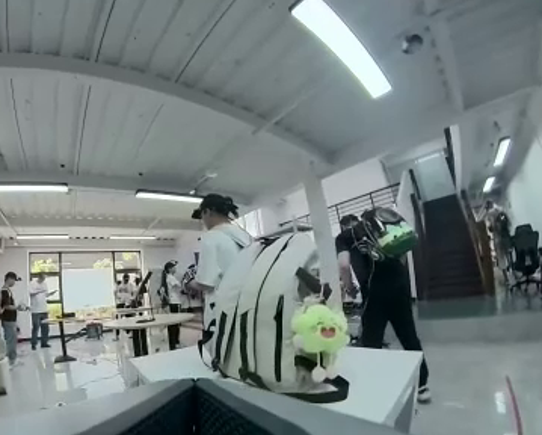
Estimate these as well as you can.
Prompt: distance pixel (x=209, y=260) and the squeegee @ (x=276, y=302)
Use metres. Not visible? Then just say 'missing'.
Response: missing

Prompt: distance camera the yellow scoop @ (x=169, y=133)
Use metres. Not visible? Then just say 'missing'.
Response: missing

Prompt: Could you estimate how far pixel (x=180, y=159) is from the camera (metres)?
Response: 3.08 m.

